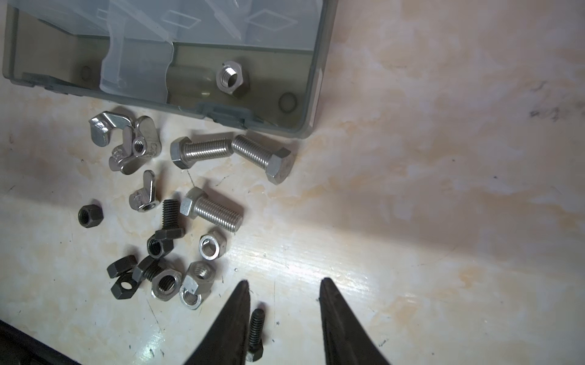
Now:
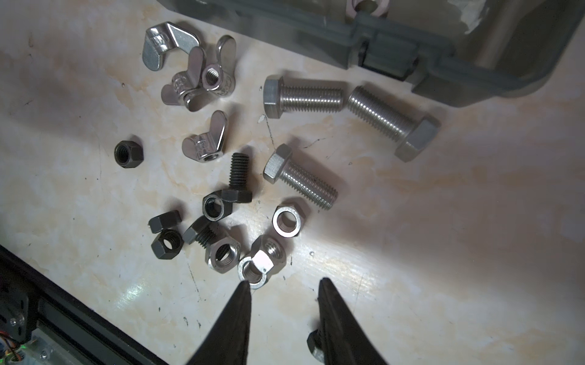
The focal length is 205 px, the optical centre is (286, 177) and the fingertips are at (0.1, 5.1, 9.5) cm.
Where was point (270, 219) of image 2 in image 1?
[199, 247]
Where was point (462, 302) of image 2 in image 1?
[347, 286]
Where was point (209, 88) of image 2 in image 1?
[137, 155]
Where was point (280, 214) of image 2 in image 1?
[204, 242]
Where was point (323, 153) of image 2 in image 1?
[229, 187]
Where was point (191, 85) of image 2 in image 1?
[126, 154]
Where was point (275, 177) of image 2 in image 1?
[190, 214]
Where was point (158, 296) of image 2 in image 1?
[128, 335]
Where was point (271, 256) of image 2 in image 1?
[198, 278]
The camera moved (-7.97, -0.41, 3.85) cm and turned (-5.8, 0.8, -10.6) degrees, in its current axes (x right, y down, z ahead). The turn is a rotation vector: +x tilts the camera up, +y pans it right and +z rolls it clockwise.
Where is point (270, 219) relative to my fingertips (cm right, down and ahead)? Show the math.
In image 1: (199, 247)
Lens distortion: small
Corrected for the turn = (199, 247) rotated by (5.8, -0.8, 10.6) degrees = (188, 208)
Shift in x = 188 - 270 = -82 px
Pixels from centre = 188 - 286 = -98 px
Depth = (focal length × move right - pixels from centre × move ahead) / shift = (205 × (-7.97) - (-98) × 3.85) / (-82) = (-1633.85 - (-377.3)) / (-82) = -1256.55 / (-82) = 15.3 cm
Right of the camera ≈ -1.2 cm
Down from the camera ≈ 2.9 cm
From the fingertips = (right, down, depth) - fingertips = (-1.2, 2.9, 15.3) - (0.1, 5.1, 9.5) = (-1.3, -2.2, 5.8) cm
Between the fingers? no
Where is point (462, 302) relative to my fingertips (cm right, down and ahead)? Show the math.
In image 1: (347, 286)
Lens distortion: small
Corrected for the turn = (347, 286) rotated by (5.8, -0.8, 10.6) degrees = (323, 269)
Shift in x = 323 - 462 = -139 px
Pixels from centre = 323 - 286 = 37 px
Depth = (focal length × move right - pixels from centre × move ahead) / shift = (205 × (-7.97) - 37 × 3.85) / (-139) = (-1633.85 - 142.45) / (-139) = -1776.3 / (-139) = 12.8 cm
Right of the camera ≈ 11.1 cm
Down from the camera ≈ 7.3 cm
From the fingertips = (right, down, depth) - fingertips = (11.1, 7.3, 12.8) - (0.1, 5.1, 9.5) = (11.0, 2.2, 3.3) cm
Between the fingers? no
